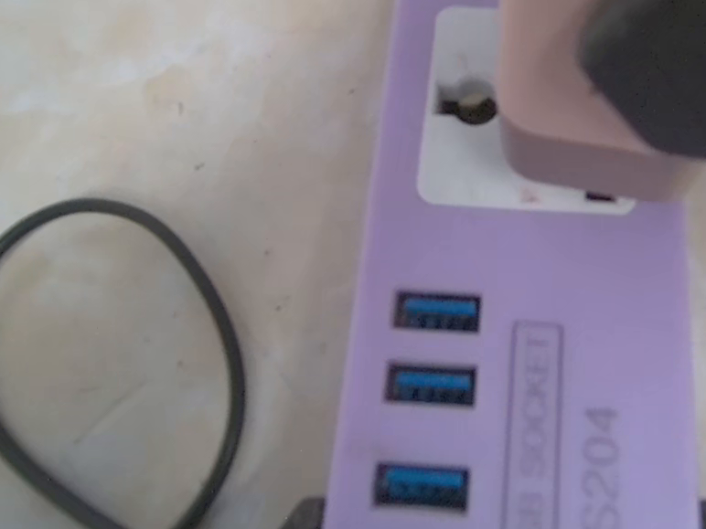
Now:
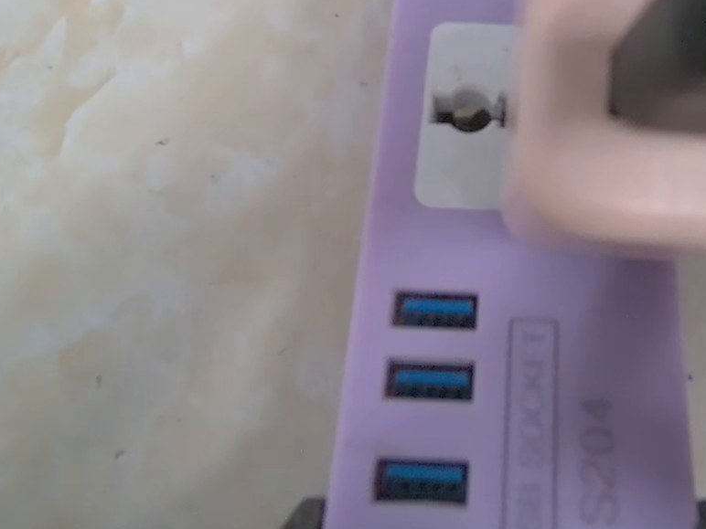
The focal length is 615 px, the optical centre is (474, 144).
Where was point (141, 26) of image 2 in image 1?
out of view
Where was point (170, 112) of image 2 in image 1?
out of view
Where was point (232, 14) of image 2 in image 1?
out of view
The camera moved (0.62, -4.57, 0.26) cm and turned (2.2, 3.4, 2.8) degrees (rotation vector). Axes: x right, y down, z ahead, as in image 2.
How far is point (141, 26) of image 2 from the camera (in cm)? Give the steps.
In image 1: out of view, so can't triangulate
Depth: about 16.9 cm
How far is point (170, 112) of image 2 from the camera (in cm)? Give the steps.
In image 1: out of view, so can't triangulate
Depth: about 15.7 cm
